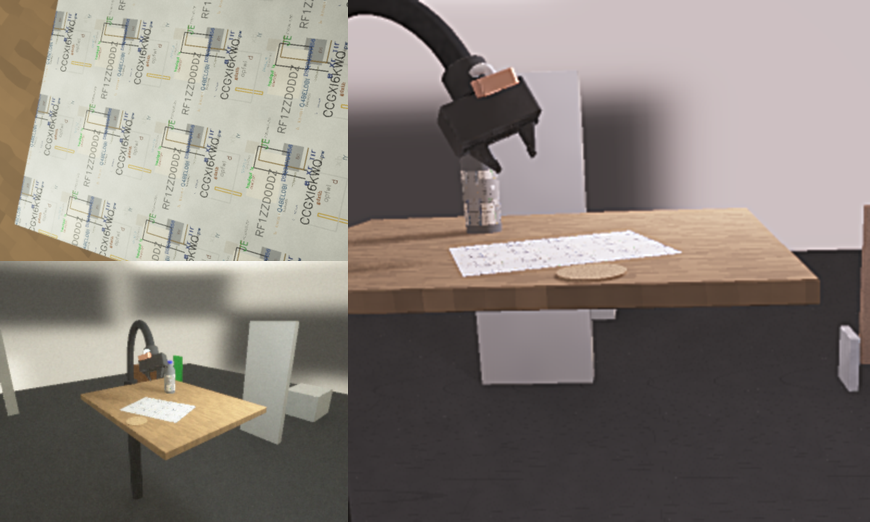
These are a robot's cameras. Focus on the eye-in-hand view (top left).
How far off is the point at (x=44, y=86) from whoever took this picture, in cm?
29.4
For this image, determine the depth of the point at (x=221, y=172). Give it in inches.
9.2
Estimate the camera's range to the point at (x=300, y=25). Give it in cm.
22.0
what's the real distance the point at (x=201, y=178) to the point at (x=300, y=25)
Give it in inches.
4.4
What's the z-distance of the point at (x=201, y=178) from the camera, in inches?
9.4
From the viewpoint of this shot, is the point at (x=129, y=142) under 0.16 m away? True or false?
False.
